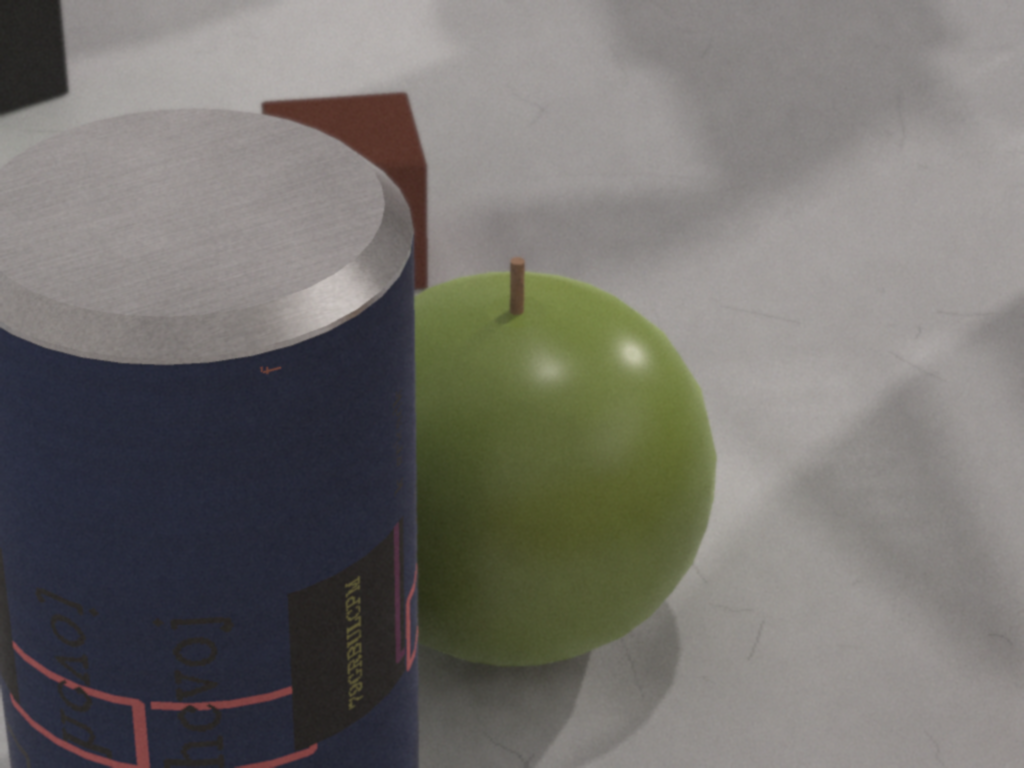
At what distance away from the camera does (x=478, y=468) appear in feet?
1.471

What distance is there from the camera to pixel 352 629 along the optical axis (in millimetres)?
399

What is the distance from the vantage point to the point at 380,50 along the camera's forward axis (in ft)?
2.258

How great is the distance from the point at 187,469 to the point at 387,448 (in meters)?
0.033

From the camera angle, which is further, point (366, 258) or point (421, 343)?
point (421, 343)

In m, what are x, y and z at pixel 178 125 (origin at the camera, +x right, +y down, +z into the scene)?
(-0.050, -0.039, 0.403)

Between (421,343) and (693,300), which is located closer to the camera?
(421,343)

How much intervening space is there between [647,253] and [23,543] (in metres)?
0.248

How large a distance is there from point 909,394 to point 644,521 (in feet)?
0.407

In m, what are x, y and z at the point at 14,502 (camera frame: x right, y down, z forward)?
(-0.071, 0.017, 0.384)

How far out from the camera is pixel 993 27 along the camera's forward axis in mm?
703

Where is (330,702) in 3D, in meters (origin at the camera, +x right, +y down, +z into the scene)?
(-0.027, 0.047, 0.402)

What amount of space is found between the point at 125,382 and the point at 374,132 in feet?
0.761

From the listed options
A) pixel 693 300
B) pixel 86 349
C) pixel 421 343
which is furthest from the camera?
pixel 693 300

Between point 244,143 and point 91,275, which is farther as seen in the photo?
point 244,143

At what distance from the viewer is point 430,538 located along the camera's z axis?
1.485 ft

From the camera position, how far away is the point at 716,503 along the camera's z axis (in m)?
0.531

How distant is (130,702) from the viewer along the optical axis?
39.4 cm

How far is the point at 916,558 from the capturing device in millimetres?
517

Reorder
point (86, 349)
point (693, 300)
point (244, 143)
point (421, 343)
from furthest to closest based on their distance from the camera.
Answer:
point (693, 300), point (421, 343), point (244, 143), point (86, 349)

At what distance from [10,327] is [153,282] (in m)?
0.020

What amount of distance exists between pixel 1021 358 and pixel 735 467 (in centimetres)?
7.5

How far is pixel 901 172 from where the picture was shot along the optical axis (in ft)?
2.099
